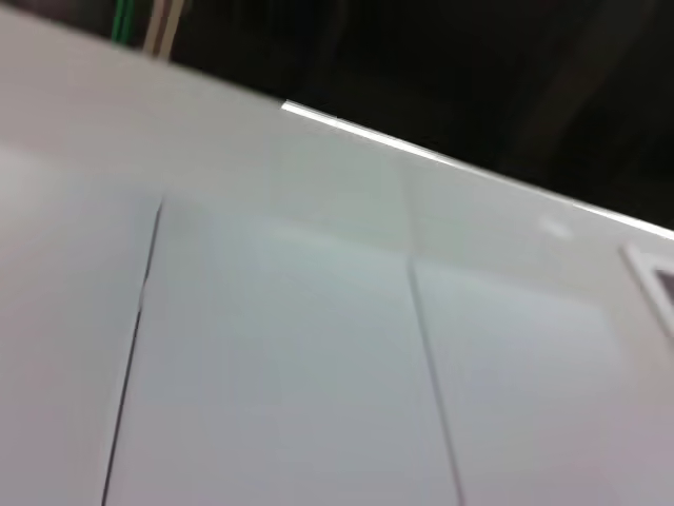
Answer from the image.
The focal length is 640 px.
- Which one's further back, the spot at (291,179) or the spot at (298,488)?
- the spot at (291,179)
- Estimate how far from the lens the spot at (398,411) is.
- 831 millimeters
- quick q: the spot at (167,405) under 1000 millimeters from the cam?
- yep
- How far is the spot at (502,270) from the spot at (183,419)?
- 699 millimeters
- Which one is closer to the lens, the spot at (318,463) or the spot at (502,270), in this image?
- the spot at (318,463)
